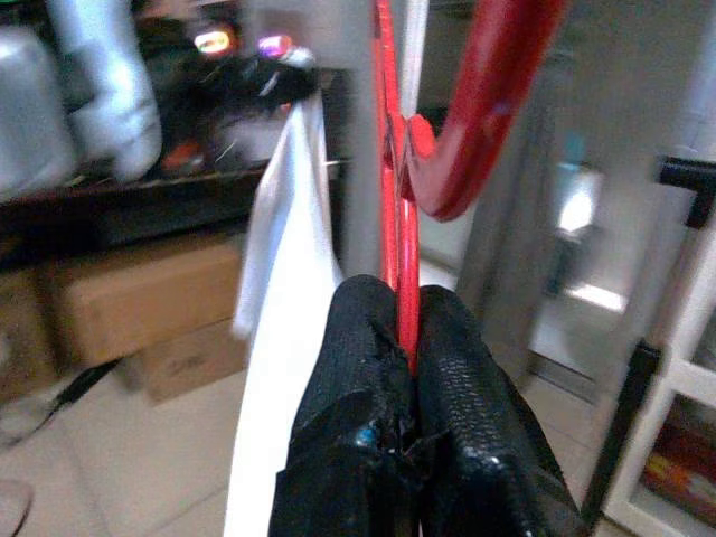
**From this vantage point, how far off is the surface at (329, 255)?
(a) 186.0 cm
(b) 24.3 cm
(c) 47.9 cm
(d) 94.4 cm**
(b)

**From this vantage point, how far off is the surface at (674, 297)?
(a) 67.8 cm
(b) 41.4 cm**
(b)

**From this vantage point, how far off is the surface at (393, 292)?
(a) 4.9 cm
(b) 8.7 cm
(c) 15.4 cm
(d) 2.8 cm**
(b)

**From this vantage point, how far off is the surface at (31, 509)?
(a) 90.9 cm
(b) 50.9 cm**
(a)

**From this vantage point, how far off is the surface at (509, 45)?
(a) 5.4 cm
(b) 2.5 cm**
(a)

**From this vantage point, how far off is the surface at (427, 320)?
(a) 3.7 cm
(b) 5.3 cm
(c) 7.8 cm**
(c)

